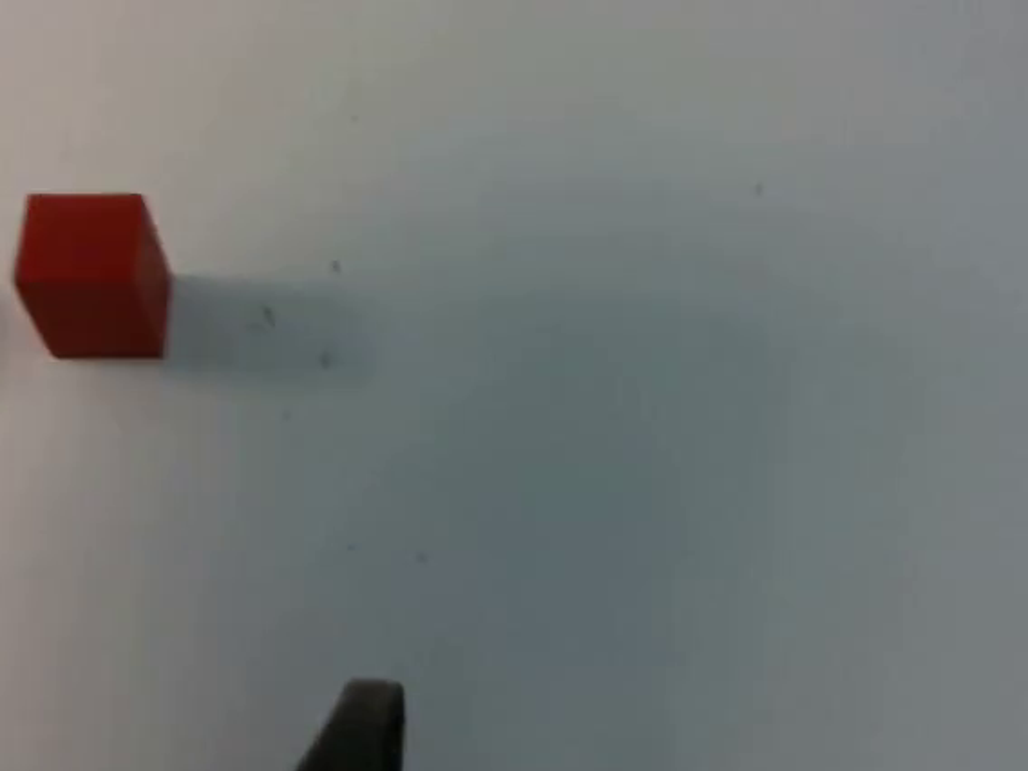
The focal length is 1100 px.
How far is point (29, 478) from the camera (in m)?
0.461
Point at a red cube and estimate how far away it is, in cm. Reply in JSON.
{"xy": [93, 272], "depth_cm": 45.3}
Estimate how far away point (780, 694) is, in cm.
41.1
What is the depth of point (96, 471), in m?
0.463
